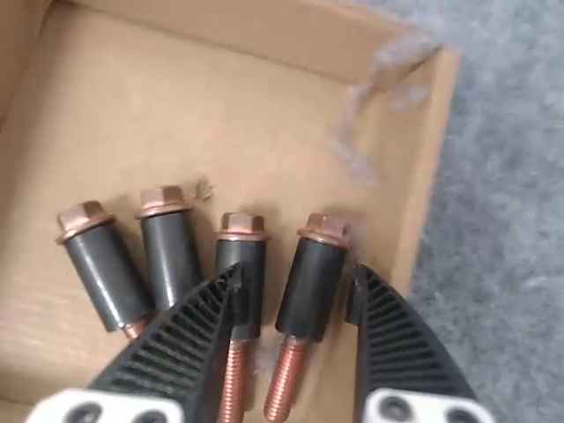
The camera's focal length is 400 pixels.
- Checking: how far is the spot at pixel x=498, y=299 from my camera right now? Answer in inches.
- 6.9 in
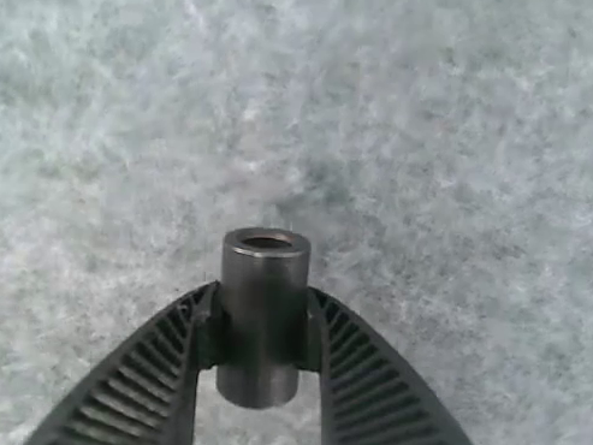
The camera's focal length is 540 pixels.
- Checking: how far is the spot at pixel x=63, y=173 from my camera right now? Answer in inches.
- 5.8 in
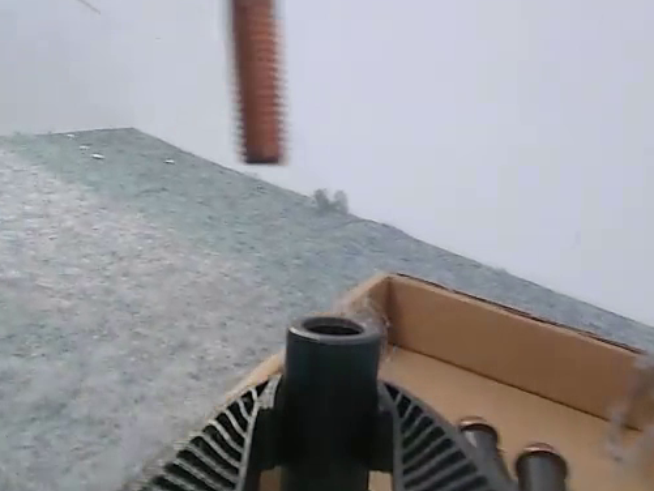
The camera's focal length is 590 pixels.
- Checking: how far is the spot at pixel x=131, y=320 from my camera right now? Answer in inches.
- 13.2 in
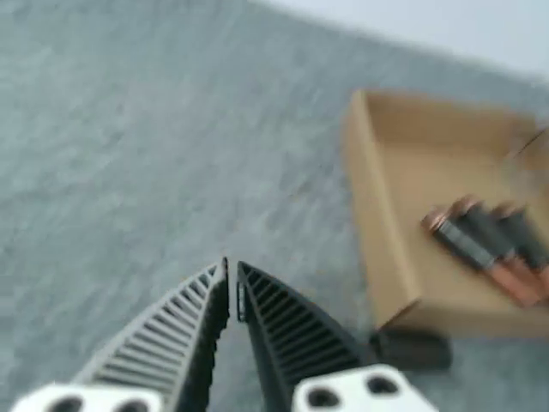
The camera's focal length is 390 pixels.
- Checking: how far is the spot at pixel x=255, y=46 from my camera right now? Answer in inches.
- 13.3 in
